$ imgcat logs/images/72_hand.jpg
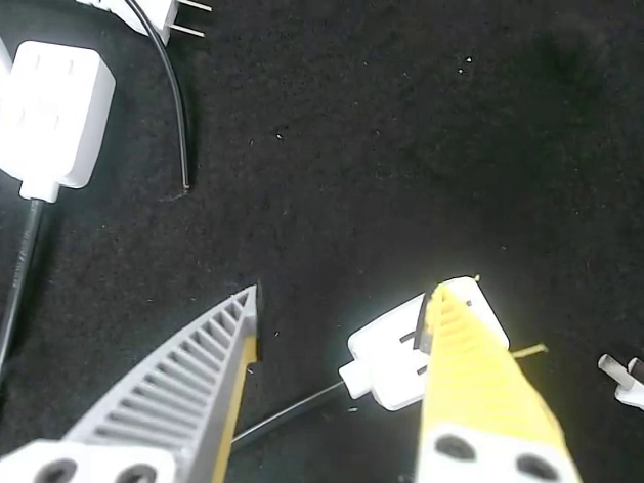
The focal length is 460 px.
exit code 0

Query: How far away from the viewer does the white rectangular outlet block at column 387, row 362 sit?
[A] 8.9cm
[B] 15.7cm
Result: B
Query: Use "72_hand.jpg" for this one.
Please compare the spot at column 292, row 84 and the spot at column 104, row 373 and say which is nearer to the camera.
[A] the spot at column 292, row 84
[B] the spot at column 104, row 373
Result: B
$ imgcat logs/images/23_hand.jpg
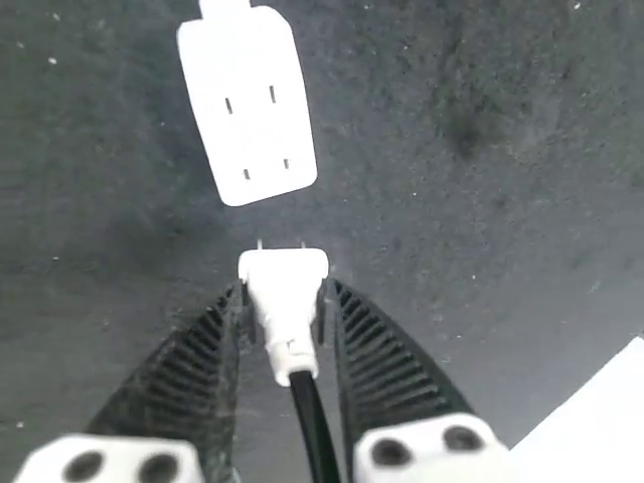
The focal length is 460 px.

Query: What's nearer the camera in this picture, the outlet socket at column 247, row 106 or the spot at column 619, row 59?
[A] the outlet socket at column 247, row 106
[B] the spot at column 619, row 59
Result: A
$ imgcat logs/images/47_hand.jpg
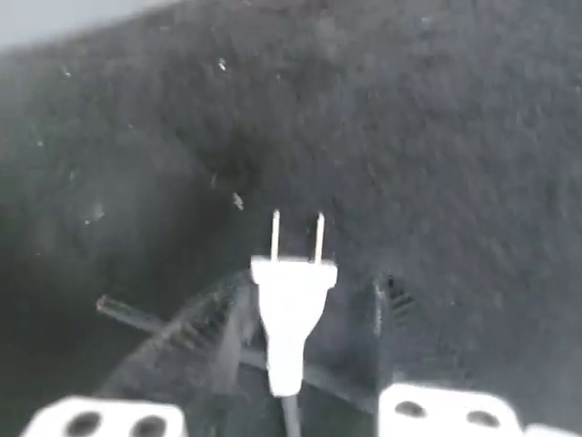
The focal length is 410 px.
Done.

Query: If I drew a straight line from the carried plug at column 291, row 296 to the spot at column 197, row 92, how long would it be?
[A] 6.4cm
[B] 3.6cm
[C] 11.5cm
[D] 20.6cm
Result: A
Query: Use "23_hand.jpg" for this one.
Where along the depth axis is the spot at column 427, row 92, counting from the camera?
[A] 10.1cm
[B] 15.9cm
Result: B
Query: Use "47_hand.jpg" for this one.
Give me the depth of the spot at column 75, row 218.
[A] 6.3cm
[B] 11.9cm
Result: B
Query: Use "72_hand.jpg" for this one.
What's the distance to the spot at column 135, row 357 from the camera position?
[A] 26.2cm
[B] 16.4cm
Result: B
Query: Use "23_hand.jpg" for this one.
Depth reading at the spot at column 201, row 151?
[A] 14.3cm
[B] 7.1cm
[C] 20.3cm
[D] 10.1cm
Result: A
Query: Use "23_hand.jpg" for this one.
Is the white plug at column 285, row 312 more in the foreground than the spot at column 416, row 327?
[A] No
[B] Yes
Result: B
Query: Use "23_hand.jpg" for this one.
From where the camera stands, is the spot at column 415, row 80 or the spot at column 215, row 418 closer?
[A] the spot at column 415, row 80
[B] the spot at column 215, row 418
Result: B
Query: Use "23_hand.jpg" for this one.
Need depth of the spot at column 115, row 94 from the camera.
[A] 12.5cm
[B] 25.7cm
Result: A
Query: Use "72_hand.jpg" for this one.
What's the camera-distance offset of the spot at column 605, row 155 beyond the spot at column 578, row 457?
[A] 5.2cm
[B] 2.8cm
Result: B
